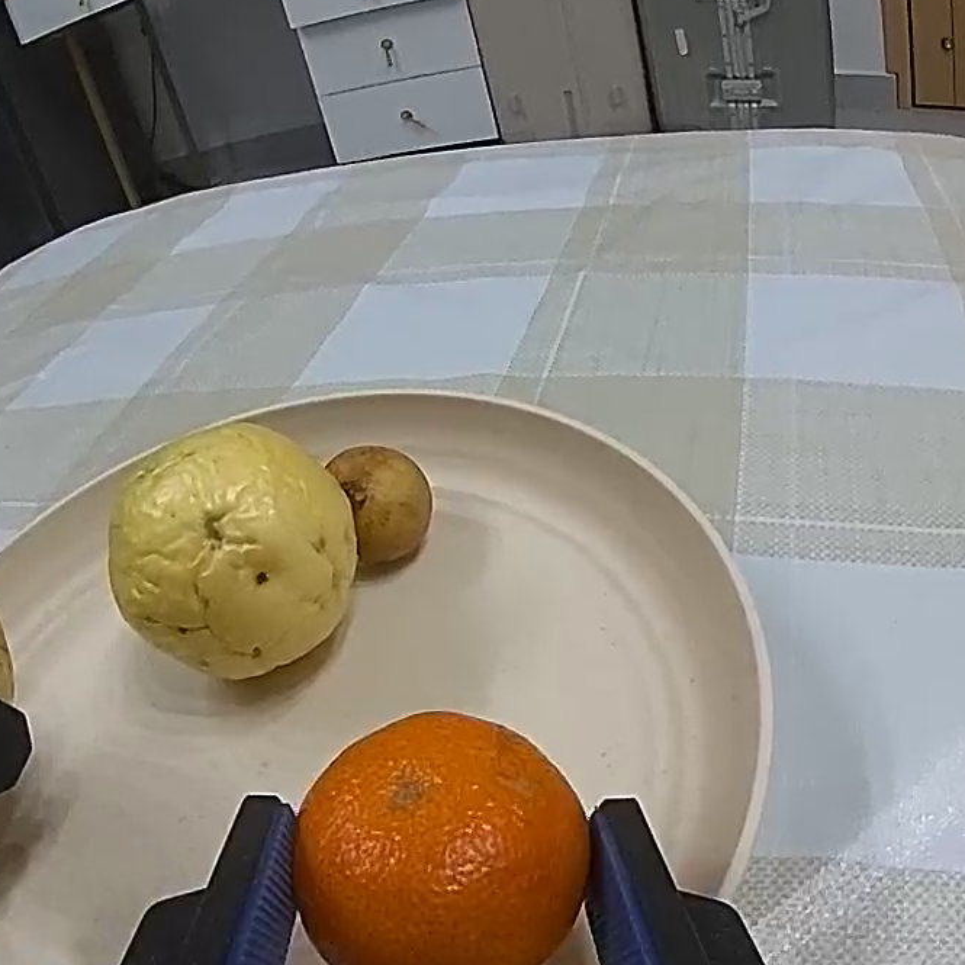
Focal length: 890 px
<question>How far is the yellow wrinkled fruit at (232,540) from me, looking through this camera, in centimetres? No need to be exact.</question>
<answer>16 cm.</answer>
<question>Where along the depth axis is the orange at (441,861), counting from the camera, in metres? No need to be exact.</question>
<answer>0.10 m.</answer>
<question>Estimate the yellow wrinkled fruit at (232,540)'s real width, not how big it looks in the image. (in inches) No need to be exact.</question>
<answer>2 in.</answer>
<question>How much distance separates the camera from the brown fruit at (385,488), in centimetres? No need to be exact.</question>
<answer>20 cm.</answer>
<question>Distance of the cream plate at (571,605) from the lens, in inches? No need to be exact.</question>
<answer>7 in.</answer>
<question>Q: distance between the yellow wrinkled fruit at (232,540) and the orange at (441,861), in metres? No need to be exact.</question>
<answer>0.08 m.</answer>
